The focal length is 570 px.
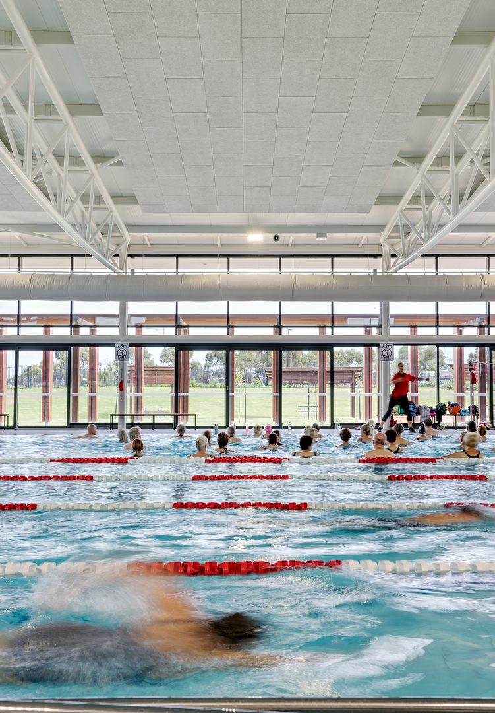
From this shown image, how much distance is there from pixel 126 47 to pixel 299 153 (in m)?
3.24

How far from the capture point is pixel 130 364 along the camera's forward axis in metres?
16.7

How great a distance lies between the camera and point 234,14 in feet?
17.4

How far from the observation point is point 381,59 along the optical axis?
6113 mm

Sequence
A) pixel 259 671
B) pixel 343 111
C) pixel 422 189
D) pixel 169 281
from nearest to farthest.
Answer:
pixel 259 671 → pixel 343 111 → pixel 422 189 → pixel 169 281

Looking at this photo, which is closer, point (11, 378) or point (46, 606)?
point (46, 606)

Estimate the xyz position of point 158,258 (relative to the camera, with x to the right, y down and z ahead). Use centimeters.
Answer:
(-267, -294, 1703)

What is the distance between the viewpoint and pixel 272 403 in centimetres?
1681

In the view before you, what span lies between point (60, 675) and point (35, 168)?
6597 millimetres

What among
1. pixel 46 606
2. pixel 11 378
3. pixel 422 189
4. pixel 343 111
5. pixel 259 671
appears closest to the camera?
pixel 259 671

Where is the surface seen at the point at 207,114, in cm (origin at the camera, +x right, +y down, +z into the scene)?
(-51, -309, 726)

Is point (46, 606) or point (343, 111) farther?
point (343, 111)

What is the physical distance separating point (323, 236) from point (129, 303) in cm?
608

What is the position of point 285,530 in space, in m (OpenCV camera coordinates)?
(0.40, 1.82, 5.96)

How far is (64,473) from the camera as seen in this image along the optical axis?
955cm

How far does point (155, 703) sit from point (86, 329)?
1632cm

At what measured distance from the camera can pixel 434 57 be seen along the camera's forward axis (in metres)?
6.06

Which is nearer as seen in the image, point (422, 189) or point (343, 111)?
point (343, 111)

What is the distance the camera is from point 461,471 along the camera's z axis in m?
9.45

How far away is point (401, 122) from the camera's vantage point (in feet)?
24.8

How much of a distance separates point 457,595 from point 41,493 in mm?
5684

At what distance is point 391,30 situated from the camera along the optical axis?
5.57 m

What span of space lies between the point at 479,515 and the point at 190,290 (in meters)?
8.66
